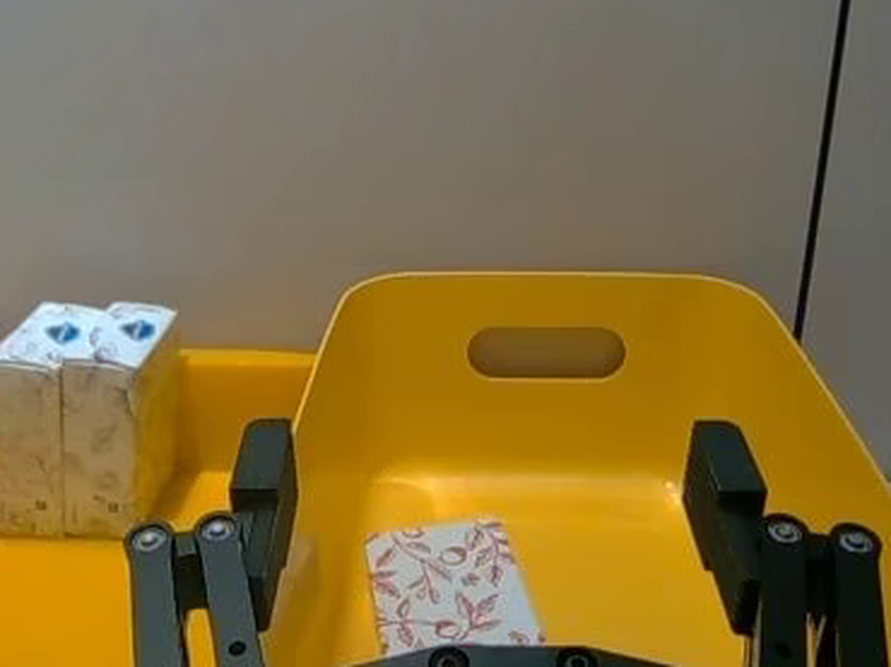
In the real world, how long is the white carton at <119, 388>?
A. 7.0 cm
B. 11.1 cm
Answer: B.
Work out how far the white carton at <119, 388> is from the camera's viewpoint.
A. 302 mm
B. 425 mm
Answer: B.
